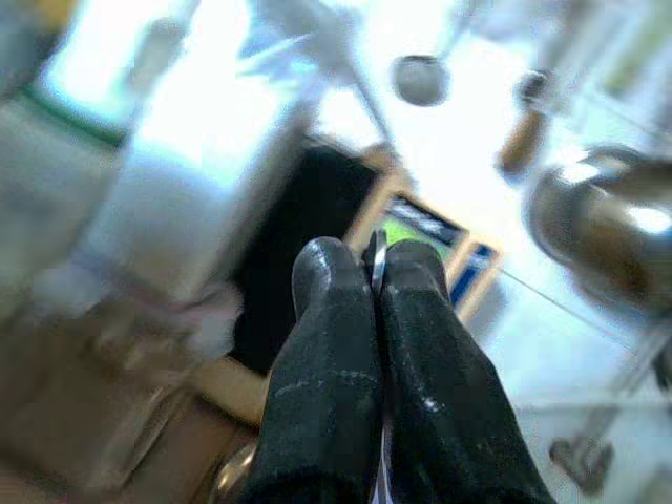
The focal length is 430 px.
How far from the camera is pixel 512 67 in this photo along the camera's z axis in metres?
0.507

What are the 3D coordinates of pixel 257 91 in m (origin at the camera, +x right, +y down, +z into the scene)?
(-0.045, -0.090, 0.237)

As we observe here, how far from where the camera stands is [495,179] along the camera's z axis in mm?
528

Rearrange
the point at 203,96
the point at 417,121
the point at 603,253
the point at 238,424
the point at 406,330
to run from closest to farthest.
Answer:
the point at 406,330 → the point at 203,96 → the point at 238,424 → the point at 603,253 → the point at 417,121

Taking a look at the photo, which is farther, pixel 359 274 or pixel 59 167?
pixel 59 167

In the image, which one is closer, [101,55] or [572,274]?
[101,55]

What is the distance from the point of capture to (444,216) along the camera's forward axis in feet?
1.239

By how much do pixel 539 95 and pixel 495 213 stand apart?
15.0cm

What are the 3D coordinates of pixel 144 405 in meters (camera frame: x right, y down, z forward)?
(-0.122, 0.098, 0.267)

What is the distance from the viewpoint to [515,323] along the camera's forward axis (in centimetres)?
54.6

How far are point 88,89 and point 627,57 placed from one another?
581 mm

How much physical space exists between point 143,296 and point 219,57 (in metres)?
0.147

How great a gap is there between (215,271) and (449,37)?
416mm

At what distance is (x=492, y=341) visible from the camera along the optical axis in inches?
21.65

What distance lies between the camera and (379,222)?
1.248 ft

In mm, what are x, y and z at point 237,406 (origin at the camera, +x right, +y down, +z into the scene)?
(-96, 150, 407)

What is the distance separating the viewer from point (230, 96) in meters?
0.238

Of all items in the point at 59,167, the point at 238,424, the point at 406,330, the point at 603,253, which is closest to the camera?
the point at 406,330

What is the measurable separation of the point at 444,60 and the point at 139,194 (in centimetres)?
40.5

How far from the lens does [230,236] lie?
26.0 cm

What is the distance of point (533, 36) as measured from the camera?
0.502 m

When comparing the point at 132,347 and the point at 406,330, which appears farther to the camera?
the point at 132,347

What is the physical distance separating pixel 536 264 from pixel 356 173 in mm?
298
